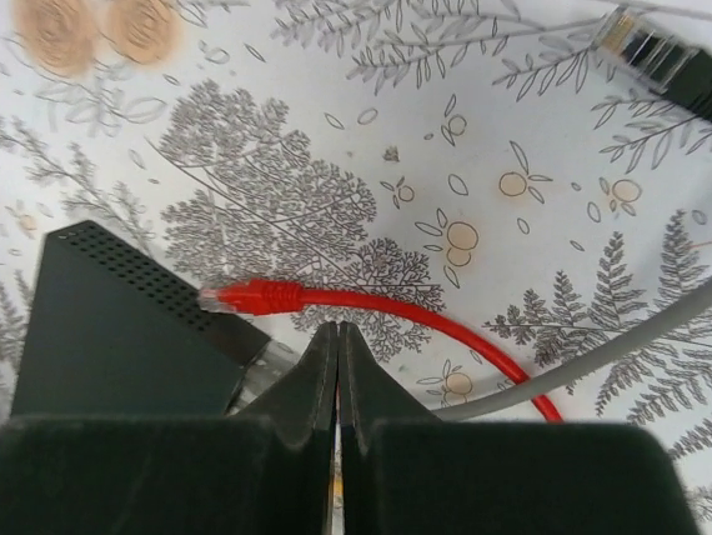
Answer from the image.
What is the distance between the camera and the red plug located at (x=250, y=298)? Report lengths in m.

0.196 metres.

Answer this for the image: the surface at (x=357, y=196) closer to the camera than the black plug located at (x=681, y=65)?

No.

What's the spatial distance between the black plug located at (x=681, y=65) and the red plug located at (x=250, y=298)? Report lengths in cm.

16.1 centimetres.

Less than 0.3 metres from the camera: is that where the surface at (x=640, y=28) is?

Yes.

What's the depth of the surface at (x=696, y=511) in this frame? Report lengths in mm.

183 millimetres.

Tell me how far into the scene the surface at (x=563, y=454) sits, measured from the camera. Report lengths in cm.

3.2 centimetres.

